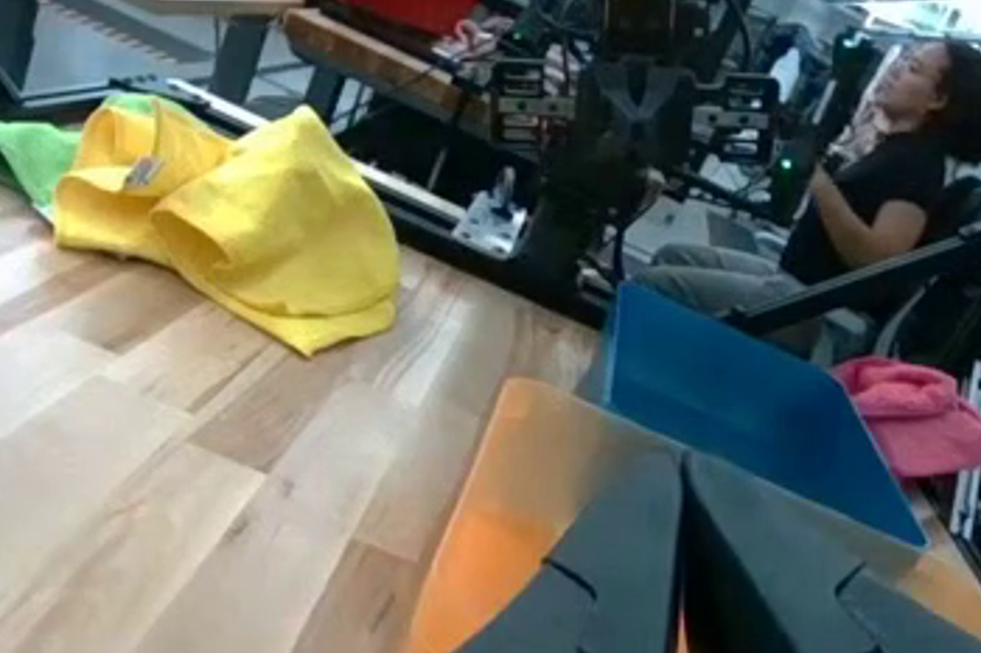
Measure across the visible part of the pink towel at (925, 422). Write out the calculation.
Real size ~ 10.0 cm
Opposite edges: (888, 360), (954, 471)
Apparent size = sqrt((954 - 888)**2 + (471 - 360)**2) = 129 px
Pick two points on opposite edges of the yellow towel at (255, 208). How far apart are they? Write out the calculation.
Real size ~ 21.0 cm
Opposite edges: (84, 132), (396, 271)
Apparent size = sqrt((396 - 84)**2 + (271 - 132)**2) = 342 px
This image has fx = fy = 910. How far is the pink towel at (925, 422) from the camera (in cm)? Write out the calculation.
Depth = focal length * real size / apparent size = 910 * 10.0 / 129 = 70.5 cm
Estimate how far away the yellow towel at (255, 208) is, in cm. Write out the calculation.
Depth = focal length * real size / apparent size = 910 * 21.0 / 342 = 55.9 cm
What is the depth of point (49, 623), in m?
0.280
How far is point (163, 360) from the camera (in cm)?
43.8
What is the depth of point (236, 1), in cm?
150.7
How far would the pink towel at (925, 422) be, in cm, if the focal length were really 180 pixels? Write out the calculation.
Depth = focal length * real size / apparent size = 180 * 10.0 / 129 = 14.0 cm
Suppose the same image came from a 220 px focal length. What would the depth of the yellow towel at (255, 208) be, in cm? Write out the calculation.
Depth = focal length * real size / apparent size = 220 * 21.0 / 342 = 13.5 cm
